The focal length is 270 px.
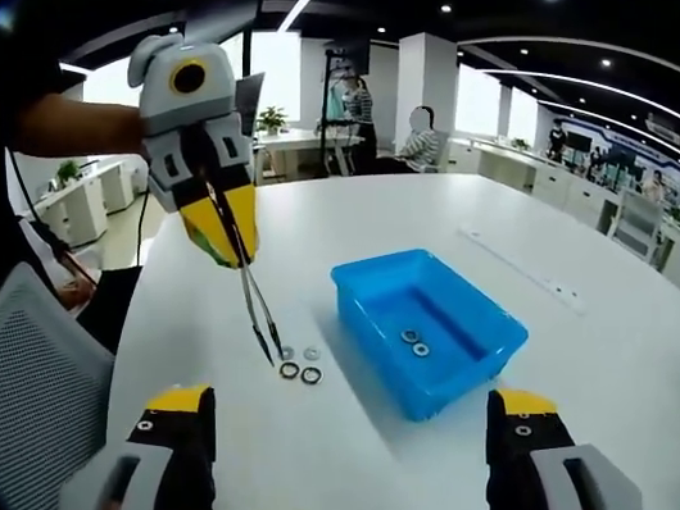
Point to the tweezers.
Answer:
[275,332]

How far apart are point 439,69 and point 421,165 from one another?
2589 millimetres

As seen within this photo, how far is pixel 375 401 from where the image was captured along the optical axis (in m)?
0.196

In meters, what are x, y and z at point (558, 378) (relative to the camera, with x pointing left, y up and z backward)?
(-0.224, -0.125, -0.189)

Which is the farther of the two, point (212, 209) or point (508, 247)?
point (508, 247)

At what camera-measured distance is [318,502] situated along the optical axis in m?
0.120

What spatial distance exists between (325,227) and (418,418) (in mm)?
379

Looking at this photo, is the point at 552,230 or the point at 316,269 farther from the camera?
the point at 552,230

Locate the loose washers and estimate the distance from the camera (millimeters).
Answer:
[312,376], 218 millimeters

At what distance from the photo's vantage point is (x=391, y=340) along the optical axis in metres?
0.254

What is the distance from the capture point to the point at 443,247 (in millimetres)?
433

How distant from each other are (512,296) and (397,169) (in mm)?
2121

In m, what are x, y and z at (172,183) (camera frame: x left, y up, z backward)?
(0.109, 0.047, -0.148)

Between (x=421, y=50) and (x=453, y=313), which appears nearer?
(x=453, y=313)

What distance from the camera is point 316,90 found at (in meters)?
3.748

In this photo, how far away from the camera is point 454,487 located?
0.122 metres

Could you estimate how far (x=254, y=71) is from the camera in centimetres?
327.5

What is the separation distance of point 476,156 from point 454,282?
3.101 meters

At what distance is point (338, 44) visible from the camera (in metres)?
1.541
